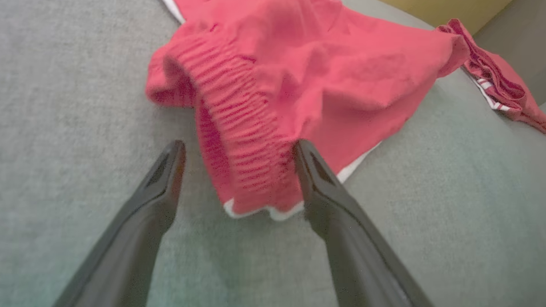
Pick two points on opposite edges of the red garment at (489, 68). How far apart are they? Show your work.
Physical span: about 18.7 cm
Endpoints: (454, 19), (530, 125)
Span in pixels = sqrt((530 - 454)^2 + (125 - 19)^2) = 130 px
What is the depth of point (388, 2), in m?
0.717
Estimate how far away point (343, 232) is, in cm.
7.0
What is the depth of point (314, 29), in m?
0.186
